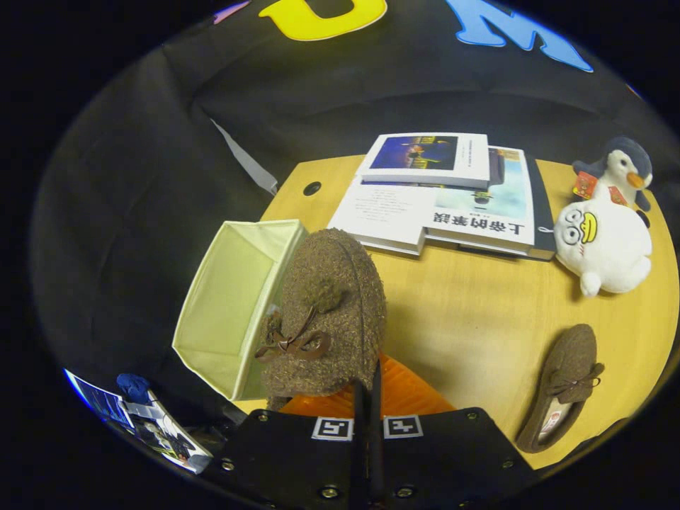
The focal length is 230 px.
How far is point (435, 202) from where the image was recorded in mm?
330

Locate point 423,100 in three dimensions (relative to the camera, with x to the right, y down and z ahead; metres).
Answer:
(0.184, -0.437, 0.416)

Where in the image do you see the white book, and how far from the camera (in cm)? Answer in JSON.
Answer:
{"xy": [482, 225], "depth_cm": 27.5}

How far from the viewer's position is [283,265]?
267 mm

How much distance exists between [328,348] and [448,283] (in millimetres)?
278

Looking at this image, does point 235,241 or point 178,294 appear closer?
point 235,241

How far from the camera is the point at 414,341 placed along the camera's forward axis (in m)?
0.309

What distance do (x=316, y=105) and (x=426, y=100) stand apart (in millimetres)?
302

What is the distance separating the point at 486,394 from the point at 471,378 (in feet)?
0.132

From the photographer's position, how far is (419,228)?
0.321m

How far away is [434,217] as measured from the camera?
12.55 inches

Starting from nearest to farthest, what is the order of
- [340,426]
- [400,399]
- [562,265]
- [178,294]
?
1. [340,426]
2. [400,399]
3. [562,265]
4. [178,294]

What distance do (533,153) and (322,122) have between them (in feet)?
1.965

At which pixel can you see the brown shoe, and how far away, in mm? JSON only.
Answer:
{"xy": [326, 312], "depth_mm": 127}

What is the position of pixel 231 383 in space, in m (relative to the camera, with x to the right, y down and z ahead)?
(-0.160, 0.200, 0.252)

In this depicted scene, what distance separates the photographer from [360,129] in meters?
0.576

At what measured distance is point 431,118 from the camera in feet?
1.509

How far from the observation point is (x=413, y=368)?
28.7 centimetres
